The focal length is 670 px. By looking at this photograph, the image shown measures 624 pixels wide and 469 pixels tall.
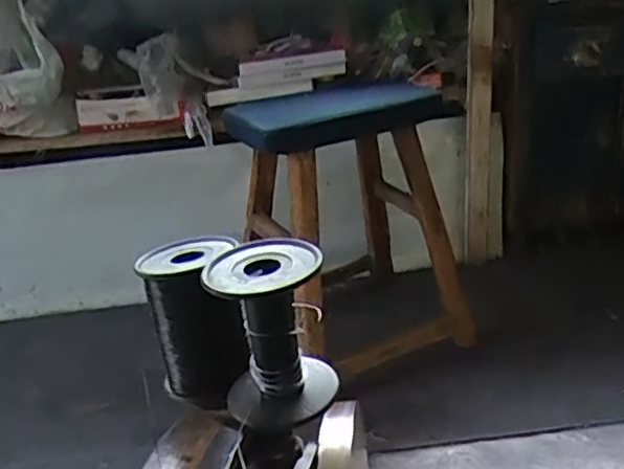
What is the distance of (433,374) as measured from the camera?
3.655ft

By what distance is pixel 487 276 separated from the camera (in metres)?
1.486

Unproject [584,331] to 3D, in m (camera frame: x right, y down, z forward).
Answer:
(0.580, 0.206, 1.424)

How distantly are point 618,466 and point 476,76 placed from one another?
25.48 inches

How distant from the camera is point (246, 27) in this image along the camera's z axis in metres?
1.324

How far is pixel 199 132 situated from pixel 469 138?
515 millimetres

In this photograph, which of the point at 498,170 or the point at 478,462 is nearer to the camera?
the point at 478,462

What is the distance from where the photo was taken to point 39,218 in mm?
1348

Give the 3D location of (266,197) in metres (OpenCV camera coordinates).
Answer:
(-0.078, -0.064, 1.151)

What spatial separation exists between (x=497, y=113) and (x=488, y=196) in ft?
0.706

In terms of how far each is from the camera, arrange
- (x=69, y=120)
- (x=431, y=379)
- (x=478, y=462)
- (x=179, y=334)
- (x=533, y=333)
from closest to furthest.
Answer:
1. (x=179, y=334)
2. (x=478, y=462)
3. (x=431, y=379)
4. (x=69, y=120)
5. (x=533, y=333)

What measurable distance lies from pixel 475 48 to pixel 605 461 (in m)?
0.669

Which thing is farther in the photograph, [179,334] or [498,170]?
[498,170]

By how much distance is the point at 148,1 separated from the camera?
4.303 ft

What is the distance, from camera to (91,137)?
1279mm

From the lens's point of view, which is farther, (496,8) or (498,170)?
(498,170)

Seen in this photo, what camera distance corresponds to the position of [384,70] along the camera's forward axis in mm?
1218

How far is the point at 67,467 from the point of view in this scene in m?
1.055

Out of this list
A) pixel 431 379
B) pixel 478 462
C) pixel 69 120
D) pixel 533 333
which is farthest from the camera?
pixel 533 333

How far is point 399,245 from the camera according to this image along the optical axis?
141.4 centimetres

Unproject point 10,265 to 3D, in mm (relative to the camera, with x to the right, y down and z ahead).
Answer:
(-617, 63, 1371)

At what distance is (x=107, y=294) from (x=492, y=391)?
0.816 meters

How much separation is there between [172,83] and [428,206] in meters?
0.535
